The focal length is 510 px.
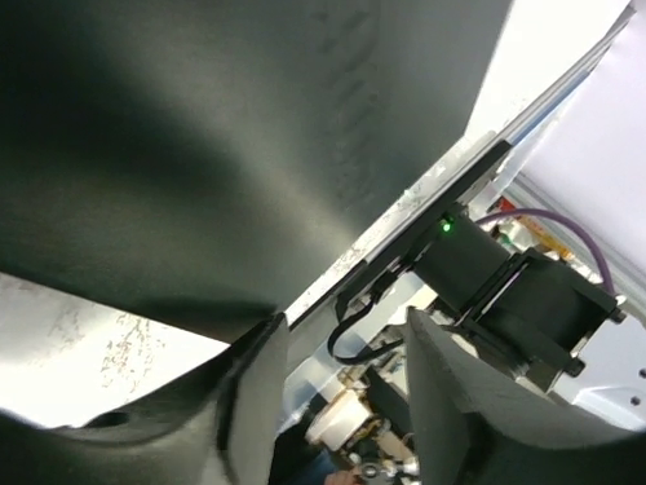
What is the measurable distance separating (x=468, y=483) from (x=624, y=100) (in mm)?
612

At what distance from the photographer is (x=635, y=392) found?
0.303 meters

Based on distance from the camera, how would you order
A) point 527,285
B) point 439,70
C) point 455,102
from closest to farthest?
point 439,70 → point 455,102 → point 527,285

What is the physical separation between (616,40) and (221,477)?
0.596 m

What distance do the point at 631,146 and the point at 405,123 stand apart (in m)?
0.580

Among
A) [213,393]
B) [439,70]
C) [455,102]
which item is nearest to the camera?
[213,393]

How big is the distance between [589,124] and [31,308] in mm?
647

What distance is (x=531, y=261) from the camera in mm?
366

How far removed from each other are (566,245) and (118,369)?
703 millimetres

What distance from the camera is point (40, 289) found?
3.93 inches

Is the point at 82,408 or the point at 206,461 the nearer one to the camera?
the point at 206,461

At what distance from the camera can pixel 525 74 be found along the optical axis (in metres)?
0.305

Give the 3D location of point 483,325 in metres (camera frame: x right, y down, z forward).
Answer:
(0.116, 0.060, 0.361)

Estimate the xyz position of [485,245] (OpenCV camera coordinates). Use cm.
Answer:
(12.3, 0.2, 38.0)

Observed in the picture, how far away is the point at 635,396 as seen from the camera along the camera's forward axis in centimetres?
30.2

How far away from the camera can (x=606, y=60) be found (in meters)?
0.534

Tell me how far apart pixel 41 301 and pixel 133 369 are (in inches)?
2.76

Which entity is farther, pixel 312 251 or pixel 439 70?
pixel 312 251

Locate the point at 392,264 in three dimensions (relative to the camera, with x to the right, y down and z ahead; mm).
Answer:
(53, 17, 383)

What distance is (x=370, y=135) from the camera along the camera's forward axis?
0.108 meters

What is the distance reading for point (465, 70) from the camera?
0.123 meters

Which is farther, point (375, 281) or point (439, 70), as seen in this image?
point (375, 281)

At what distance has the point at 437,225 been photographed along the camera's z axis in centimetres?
38.5
